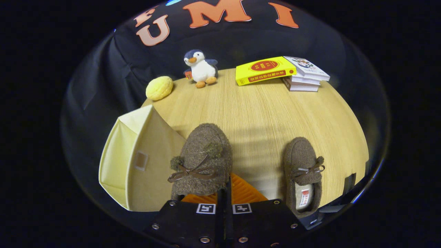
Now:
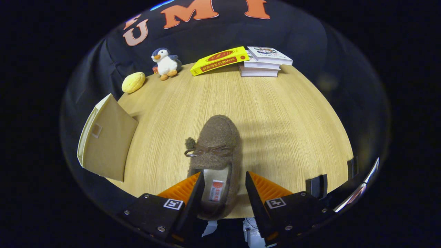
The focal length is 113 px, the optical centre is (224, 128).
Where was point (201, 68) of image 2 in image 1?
[249, 78]
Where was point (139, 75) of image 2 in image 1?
[166, 80]
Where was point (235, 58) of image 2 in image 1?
[284, 71]
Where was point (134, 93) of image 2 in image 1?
[163, 101]
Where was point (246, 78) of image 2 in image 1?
[294, 92]
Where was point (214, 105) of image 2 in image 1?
[278, 123]
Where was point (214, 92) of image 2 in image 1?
[273, 108]
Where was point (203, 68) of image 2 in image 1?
[250, 78]
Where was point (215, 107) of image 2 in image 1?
[281, 126]
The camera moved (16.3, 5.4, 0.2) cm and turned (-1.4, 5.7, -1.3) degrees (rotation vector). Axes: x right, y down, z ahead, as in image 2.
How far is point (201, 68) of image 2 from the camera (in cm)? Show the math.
In image 1: (249, 78)
Lens distortion: too large to triangulate
Estimated depth ≈ 41.5 cm
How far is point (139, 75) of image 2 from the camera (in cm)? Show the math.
In image 1: (166, 80)
Lens distortion: too large to triangulate
Estimated depth ≈ 46.6 cm
